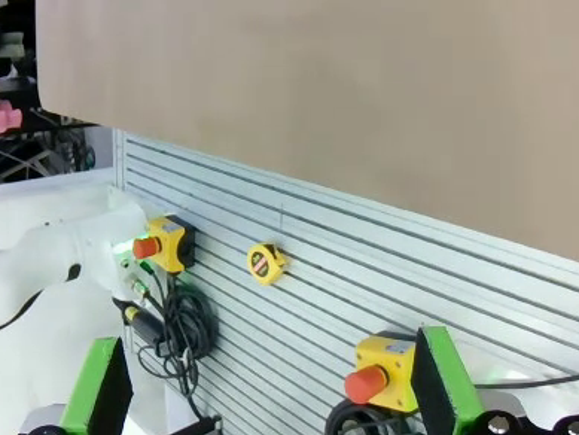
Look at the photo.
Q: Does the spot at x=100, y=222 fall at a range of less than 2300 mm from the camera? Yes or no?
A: Yes
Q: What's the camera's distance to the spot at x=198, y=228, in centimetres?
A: 93.9 cm
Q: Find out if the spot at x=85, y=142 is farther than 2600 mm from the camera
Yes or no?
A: Yes
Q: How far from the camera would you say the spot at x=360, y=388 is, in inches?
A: 23.3 in
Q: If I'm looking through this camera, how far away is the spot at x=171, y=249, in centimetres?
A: 92.2 cm
